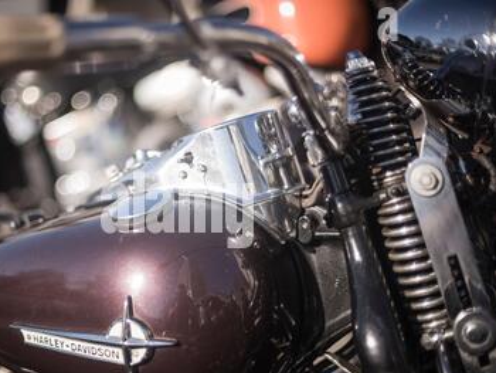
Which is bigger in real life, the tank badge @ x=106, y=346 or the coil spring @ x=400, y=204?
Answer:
The coil spring.
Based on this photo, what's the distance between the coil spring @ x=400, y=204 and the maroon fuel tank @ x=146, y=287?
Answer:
About 0.32 metres.
